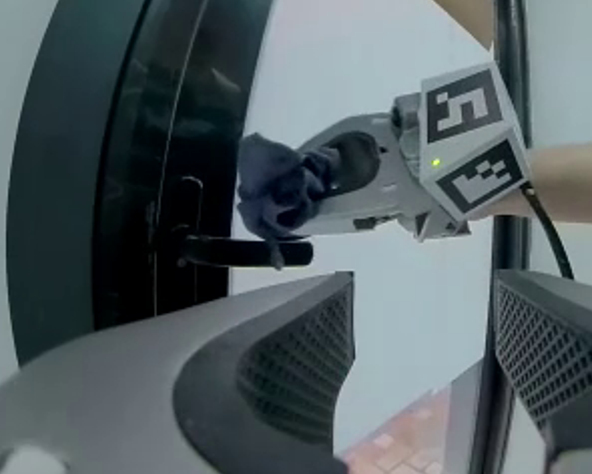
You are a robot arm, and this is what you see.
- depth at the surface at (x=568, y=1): 0.482 meters
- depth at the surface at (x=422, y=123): 0.172 meters
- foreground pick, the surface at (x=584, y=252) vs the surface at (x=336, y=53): the surface at (x=336, y=53)
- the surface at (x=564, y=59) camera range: 0.544 meters
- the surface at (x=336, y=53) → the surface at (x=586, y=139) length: 0.765 meters
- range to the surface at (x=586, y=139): 0.545 meters
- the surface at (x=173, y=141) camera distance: 0.258 meters
